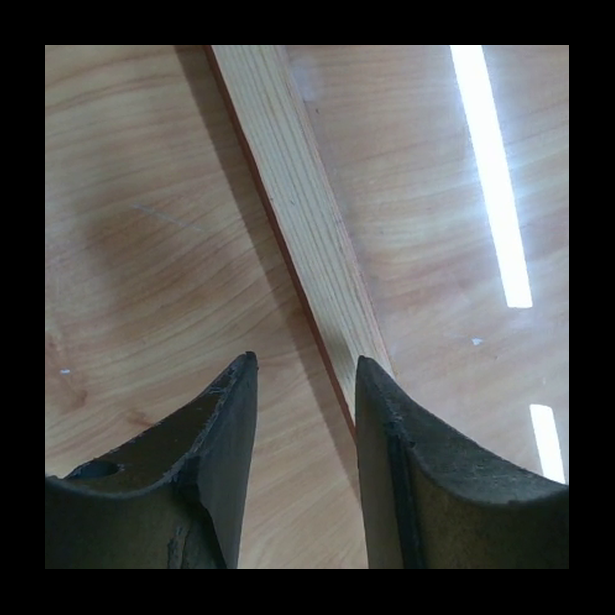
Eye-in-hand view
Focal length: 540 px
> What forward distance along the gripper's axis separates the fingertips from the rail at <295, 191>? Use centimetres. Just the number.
4.4
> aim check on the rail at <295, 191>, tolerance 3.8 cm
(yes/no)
Yes
